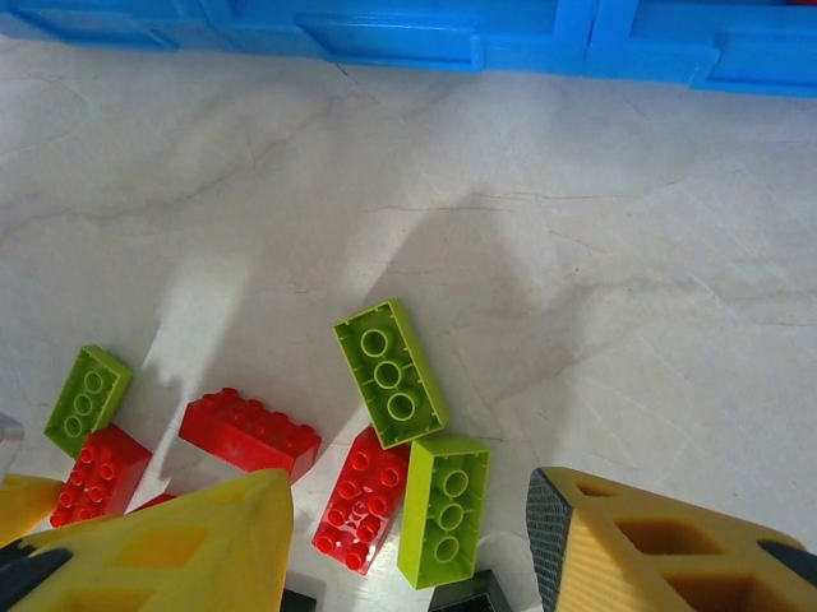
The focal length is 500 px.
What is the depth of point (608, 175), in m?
0.224
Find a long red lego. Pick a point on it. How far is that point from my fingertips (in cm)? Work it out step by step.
Where the fingertips would meet: pixel (410, 496), depth: about 9.3 cm
Long red lego: pixel (361, 509), depth: about 24.2 cm
Ahead = object depth - fingertip depth = 24.2 - 9.3 = 14.9 cm
Right of the fingertips: about -2.1 cm
Down from the fingertips: about 6.2 cm
Straight-line distance = sqrt(ahead^2 + right^2 + down^2) = sqrt(14.9^2 + (-2.1)^2 + 6.2^2) = 16.3 cm
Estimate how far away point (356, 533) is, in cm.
24.1
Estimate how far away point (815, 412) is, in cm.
20.9
